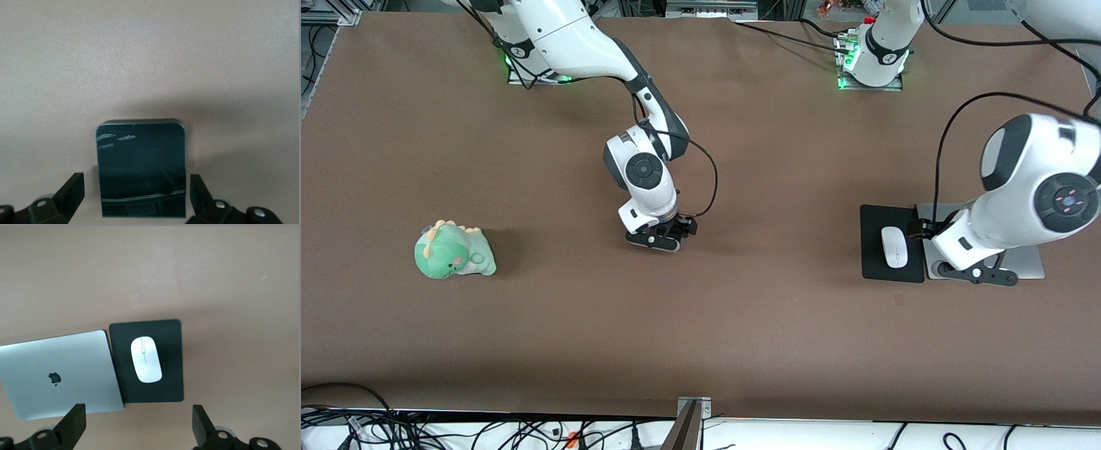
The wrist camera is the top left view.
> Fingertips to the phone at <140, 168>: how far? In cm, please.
2.2 cm.
